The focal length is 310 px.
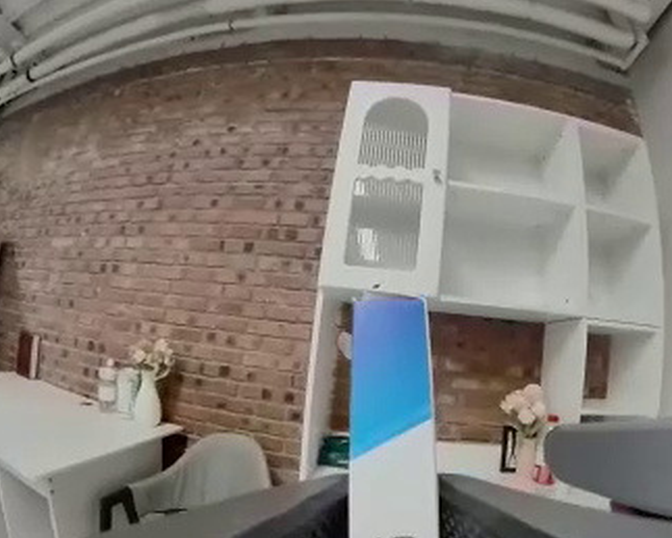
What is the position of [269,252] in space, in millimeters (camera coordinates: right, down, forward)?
(-254, -65, 1214)

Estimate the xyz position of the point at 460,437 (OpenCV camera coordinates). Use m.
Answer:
(0.424, 0.583, 0.929)

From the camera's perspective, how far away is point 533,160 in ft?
3.441

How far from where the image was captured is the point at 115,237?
137.8cm

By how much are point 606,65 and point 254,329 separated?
2.182m

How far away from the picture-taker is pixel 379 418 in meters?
0.079

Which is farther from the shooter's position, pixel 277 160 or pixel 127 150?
pixel 127 150

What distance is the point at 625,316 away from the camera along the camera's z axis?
774 millimetres

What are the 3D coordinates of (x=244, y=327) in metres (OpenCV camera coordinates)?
(-0.347, 0.213, 1.164)

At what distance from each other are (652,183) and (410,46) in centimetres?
121.8

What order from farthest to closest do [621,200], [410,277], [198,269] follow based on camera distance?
1. [198,269]
2. [621,200]
3. [410,277]

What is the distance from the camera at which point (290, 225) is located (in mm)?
1225

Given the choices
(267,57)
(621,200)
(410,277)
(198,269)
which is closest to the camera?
(410,277)

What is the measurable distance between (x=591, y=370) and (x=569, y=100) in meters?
1.242

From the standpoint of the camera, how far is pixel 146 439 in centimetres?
89.9

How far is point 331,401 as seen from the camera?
1043mm

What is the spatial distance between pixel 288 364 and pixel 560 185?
1.125 m

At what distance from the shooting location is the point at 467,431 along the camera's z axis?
931mm

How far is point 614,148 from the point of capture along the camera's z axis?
0.830 meters

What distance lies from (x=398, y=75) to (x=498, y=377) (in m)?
1.351

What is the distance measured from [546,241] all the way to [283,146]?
1087 millimetres

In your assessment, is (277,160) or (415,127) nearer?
(415,127)
